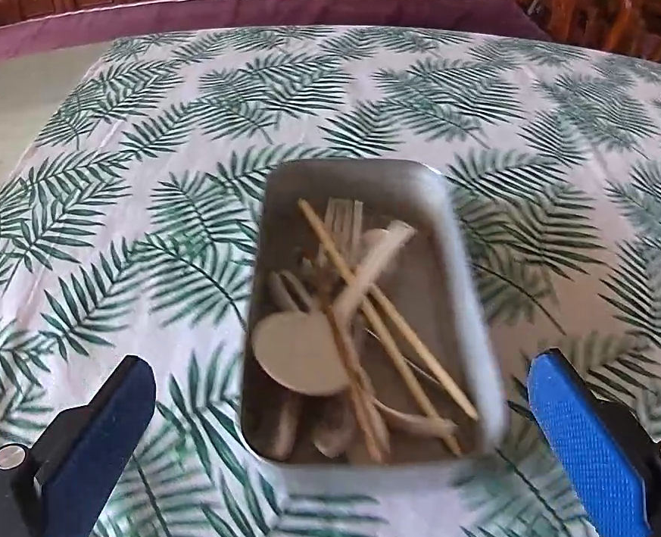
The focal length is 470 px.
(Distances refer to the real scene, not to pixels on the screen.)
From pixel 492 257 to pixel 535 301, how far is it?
0.047 m

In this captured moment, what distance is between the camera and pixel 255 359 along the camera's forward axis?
8.77 inches

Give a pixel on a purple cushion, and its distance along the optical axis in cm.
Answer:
[268, 10], 96.4 cm

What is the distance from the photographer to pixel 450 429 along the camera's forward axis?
0.756ft

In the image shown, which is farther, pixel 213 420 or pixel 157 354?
pixel 157 354

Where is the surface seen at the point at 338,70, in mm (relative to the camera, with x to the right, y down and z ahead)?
(8, -235, 518)

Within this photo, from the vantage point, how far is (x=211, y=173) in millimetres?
389

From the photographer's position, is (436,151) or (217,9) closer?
(436,151)

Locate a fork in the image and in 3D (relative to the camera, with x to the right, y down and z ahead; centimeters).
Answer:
[344,215], at (0.9, -3.6, 31.4)

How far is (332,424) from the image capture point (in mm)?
226

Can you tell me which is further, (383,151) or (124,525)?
(383,151)

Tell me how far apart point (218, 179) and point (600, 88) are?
1.700 ft

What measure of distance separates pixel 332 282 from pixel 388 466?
0.131 metres

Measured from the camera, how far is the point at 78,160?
403 millimetres

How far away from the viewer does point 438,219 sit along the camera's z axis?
0.322 meters

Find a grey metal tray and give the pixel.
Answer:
[460, 272]

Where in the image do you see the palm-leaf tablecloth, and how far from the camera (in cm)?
(419, 105), 46.8 cm

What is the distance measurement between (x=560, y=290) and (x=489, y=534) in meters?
0.181

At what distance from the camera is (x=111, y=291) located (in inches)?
11.95

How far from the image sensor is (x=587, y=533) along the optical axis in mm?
197

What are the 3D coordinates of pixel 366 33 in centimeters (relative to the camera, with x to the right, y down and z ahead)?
(5.1, -33.1, 60.0)
